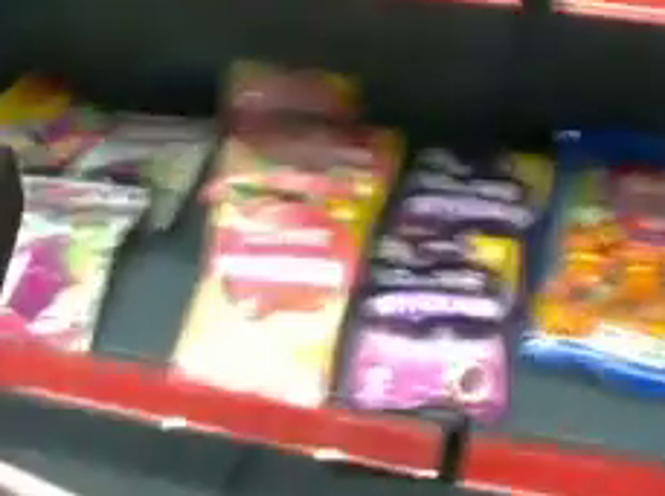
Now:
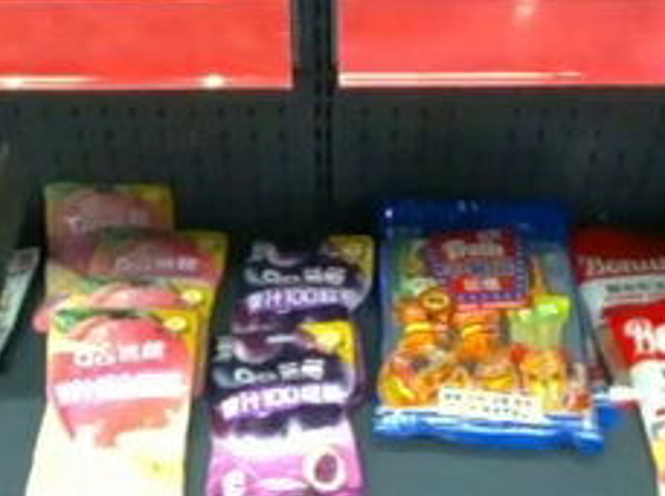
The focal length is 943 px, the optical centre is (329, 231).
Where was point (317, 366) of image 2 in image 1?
[477, 279]
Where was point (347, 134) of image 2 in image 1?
[552, 50]
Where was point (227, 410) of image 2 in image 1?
[382, 307]
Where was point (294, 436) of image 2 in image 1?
[445, 344]
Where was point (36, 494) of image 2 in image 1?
[186, 353]
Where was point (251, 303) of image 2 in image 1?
[420, 205]
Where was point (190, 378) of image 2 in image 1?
[350, 270]
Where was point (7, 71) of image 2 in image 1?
out of view
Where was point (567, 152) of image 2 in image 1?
out of view
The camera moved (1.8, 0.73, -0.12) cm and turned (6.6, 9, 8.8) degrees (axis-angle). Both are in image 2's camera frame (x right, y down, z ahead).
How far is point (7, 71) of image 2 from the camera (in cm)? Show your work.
In image 1: out of view, so can't triangulate
Depth ≈ 37.7 cm
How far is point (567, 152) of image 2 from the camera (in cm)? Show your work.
In image 1: out of view, so can't triangulate
Depth ≈ 80.9 cm
